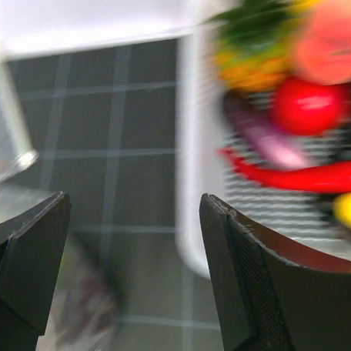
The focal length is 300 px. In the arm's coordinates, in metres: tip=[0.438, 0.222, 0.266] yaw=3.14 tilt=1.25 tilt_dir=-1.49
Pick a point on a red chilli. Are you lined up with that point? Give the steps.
Red chilli: at (311, 176)
Spot straight below the gripper: (186, 249)
Error right in the image ≈ 0.139 m
Error up in the image ≈ 0.065 m
Image right, in the arm's axes = (cos(yaw), sin(yaw)) = (cos(3.14), sin(3.14)) = (-1.000, 0.002)
Image up, in the arm's axes = (-sin(yaw), cos(yaw)) = (-0.002, -1.000)
Move = error right × image right + error up × image up = 0.139 × (-1.000, 0.002) + 0.065 × (-0.002, -1.000) = (-0.139, -0.065) m
Goal = tip + move = (0.438, 0.222) + (-0.139, -0.065) = (0.299, 0.157) m
Distance to move = √((-0.139)² + (-0.065)²) = 0.153 m
Lined up (within 0.02 m)? 0.153 ≥ 0.02, so no
